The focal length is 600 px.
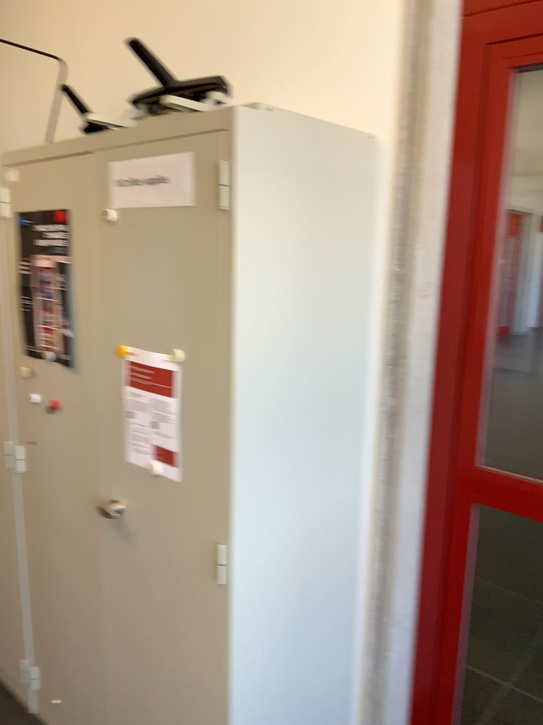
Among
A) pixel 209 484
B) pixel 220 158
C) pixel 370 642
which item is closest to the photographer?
pixel 220 158

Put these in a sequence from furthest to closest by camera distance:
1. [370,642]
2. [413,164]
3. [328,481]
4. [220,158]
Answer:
[370,642]
[328,481]
[413,164]
[220,158]

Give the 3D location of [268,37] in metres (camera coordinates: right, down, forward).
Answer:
(0.00, -0.89, 1.70)

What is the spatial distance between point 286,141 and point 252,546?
90cm

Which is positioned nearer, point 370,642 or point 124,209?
point 124,209

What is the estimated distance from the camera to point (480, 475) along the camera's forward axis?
59.4 inches

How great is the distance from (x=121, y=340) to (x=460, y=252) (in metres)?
0.85

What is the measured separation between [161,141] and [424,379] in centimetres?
87

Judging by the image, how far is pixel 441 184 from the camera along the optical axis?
150cm

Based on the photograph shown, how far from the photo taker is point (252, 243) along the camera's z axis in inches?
48.4

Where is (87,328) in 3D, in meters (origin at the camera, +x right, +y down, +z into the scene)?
(-0.46, -0.07, 1.53)

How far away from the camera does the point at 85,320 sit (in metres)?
1.53

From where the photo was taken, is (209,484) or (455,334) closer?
(209,484)

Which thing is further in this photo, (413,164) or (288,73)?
(288,73)

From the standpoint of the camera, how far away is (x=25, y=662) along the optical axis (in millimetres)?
2039

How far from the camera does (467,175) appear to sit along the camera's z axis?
1439 millimetres

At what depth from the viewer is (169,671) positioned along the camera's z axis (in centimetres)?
147

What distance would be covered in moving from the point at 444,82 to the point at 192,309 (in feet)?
2.72

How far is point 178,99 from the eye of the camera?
53.2 inches

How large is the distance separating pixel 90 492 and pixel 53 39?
1.83m

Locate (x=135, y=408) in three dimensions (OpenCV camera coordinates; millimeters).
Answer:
(-319, 126, 1430)

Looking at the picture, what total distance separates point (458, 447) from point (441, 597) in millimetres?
429

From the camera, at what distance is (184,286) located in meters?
1.27
